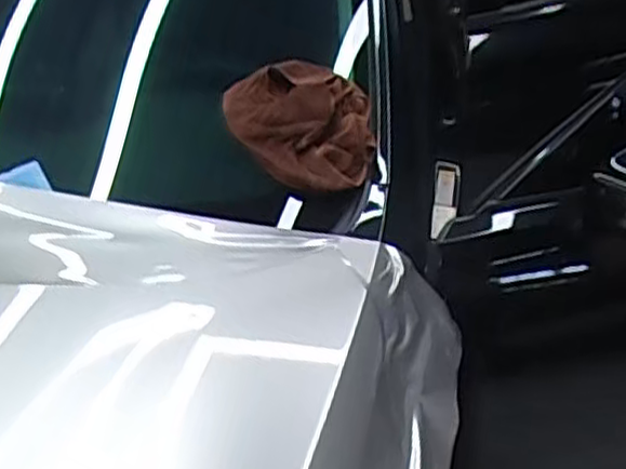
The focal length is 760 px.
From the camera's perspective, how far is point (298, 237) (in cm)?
97.0

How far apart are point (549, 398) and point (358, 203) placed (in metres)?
0.548

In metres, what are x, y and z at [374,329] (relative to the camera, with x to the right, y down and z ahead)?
(0.071, 0.108, 0.876)

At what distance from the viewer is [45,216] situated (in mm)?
1053

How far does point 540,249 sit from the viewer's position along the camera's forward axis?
117.4 cm

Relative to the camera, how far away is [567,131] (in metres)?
1.213

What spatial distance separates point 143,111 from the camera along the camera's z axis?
2037 mm

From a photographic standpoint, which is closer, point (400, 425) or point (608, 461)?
point (400, 425)

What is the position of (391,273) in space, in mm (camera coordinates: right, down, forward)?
(97, 49, 942)

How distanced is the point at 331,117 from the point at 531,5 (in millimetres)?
1603

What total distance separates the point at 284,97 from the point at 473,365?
546 millimetres

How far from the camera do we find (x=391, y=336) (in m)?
0.876

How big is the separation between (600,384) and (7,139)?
1551 mm

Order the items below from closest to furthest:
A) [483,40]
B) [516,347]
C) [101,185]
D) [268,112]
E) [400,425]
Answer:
[400,425] → [268,112] → [516,347] → [101,185] → [483,40]

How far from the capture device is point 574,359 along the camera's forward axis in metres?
1.274

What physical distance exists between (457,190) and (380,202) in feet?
3.903

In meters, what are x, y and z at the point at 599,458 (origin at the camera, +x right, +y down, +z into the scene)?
(0.519, 0.406, 1.385)

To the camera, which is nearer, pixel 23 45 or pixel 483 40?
pixel 23 45

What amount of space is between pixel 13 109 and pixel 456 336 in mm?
1489

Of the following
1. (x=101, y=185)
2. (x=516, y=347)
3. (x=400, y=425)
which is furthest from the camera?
(x=101, y=185)

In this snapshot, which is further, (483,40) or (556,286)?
(483,40)

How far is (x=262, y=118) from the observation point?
1.114 meters

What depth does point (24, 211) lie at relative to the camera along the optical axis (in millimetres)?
1065
